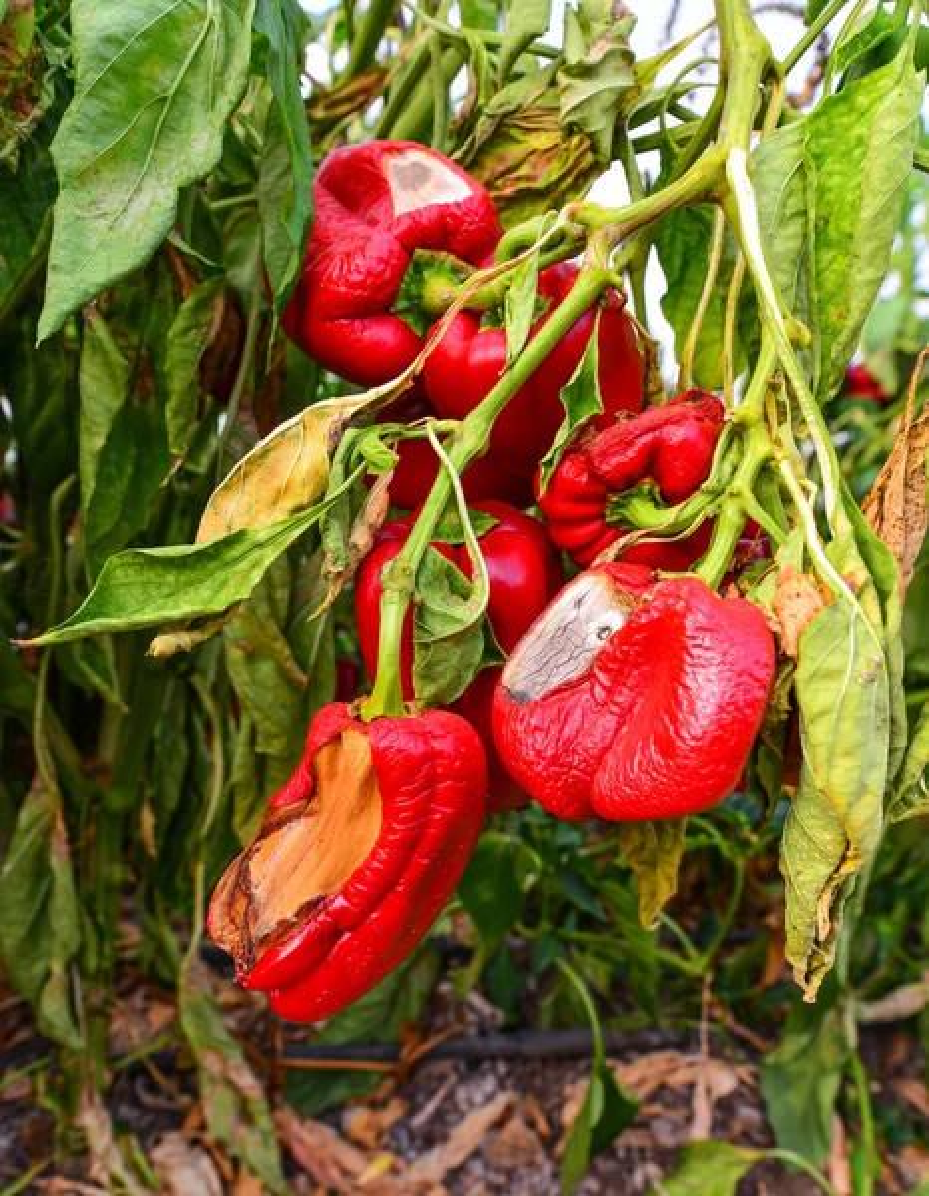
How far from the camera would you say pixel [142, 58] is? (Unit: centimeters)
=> I'd estimate 53.6 centimetres.
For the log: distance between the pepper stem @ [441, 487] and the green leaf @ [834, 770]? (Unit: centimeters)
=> Best guess: 14.3 centimetres.
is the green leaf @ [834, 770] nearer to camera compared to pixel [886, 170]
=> yes
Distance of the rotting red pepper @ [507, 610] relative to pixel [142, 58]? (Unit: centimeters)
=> Around 21.2 centimetres, point to point.
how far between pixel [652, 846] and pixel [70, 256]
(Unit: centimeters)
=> The distance is about 28.1 centimetres.
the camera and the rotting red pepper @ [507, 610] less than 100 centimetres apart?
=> yes
